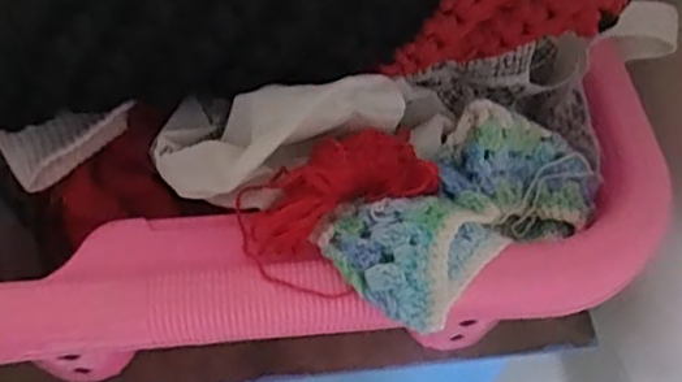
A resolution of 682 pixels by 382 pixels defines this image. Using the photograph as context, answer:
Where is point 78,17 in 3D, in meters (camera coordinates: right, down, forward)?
(-0.111, -0.074, 0.309)

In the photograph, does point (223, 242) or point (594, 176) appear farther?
point (594, 176)

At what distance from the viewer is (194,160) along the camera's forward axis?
315 millimetres

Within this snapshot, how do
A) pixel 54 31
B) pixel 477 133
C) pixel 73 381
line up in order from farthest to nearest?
1. pixel 73 381
2. pixel 477 133
3. pixel 54 31

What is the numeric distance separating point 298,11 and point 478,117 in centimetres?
10.3

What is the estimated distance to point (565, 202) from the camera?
0.365 meters

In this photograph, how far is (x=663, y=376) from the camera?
509mm

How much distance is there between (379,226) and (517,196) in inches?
3.50

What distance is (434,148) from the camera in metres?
0.365

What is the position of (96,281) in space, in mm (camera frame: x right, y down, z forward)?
(-104, 38, 311)

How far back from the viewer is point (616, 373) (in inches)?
22.68

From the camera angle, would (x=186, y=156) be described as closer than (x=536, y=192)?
Yes

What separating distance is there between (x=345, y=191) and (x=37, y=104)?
142 mm

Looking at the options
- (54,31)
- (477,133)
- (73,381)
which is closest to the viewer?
(54,31)

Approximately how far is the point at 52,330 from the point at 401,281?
0.477ft

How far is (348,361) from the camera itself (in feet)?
1.674

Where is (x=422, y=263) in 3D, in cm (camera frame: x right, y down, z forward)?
(3.3, 3.0, 29.9)

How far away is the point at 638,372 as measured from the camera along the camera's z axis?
54.2 centimetres

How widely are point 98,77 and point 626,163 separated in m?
0.249

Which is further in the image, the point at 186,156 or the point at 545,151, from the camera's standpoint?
the point at 545,151

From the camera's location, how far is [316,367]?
50.8 cm

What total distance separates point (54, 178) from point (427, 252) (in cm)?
18.6

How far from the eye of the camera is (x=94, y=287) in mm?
309
